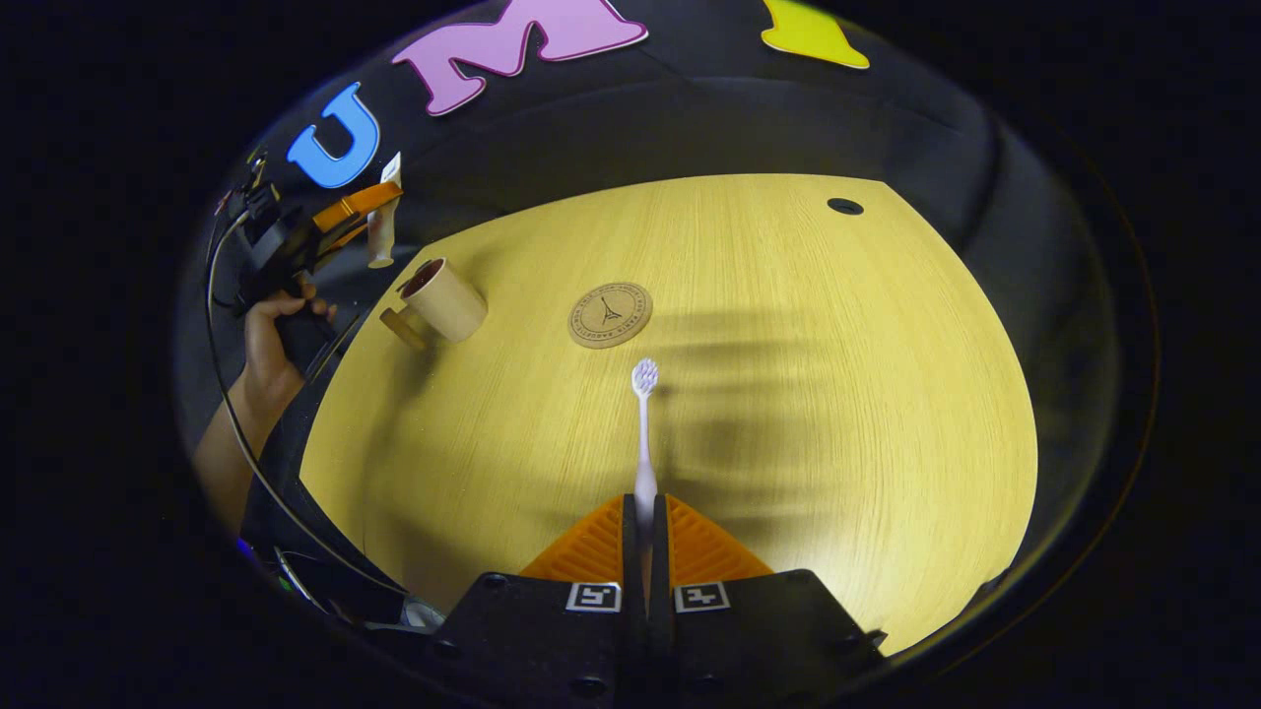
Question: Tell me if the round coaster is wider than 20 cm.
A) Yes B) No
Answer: B

